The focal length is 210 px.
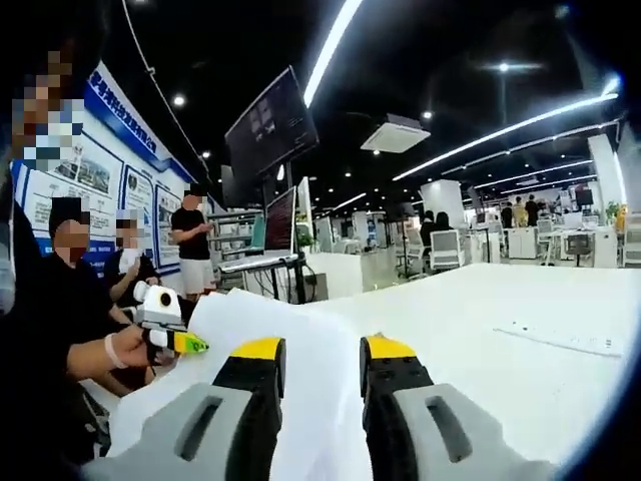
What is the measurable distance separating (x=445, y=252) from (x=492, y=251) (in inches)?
58.26

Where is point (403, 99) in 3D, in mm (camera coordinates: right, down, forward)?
(1169, -2063, 2340)

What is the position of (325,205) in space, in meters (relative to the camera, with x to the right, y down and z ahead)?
(0.084, -0.921, 5.108)

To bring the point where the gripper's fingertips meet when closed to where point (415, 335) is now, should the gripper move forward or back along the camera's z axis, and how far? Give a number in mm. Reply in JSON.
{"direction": "forward", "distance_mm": 207}

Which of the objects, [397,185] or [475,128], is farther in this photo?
[397,185]

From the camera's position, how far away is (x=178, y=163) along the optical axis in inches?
108.86

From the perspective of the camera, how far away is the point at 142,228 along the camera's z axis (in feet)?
5.578

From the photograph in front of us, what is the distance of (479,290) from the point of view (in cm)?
48.1

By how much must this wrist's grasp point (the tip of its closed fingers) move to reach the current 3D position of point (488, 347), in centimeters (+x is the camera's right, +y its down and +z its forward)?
(24.7, 10.5, 9.2)

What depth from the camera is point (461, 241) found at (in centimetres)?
292.6

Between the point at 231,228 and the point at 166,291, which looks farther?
the point at 231,228

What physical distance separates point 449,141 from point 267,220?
13.915 ft

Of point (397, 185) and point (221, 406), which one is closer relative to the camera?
point (221, 406)

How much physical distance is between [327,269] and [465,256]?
2.362 metres

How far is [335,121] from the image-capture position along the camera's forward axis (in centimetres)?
296.5

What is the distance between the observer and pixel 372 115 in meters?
2.791

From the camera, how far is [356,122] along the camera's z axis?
299.8cm

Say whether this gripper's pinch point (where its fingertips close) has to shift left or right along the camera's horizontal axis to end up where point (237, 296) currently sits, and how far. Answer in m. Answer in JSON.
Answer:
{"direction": "left", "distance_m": 0.122}

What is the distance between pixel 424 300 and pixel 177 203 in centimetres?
358.7

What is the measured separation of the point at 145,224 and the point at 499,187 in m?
7.679

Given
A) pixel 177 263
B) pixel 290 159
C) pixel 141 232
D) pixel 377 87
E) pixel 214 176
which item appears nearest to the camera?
pixel 290 159

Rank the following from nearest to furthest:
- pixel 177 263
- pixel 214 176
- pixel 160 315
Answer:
pixel 160 315 < pixel 177 263 < pixel 214 176

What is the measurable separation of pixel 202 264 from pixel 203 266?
0.024 meters

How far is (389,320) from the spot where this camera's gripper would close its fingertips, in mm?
350

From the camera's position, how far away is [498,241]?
9.917 feet

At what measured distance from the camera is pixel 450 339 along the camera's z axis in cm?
28.5

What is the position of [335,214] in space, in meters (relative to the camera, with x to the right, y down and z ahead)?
(0.336, -0.716, 5.235)
